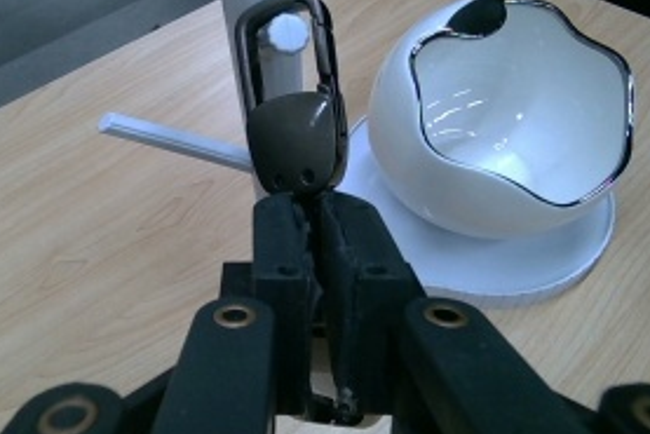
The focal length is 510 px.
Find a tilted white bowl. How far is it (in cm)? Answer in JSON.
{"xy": [515, 116], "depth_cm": 31.4}
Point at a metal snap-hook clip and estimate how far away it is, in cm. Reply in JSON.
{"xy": [294, 137], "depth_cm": 11.8}
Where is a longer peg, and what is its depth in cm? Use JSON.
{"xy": [172, 137], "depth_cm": 16.2}
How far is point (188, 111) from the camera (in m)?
0.403
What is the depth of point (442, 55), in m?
0.289
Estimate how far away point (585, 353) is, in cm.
26.4
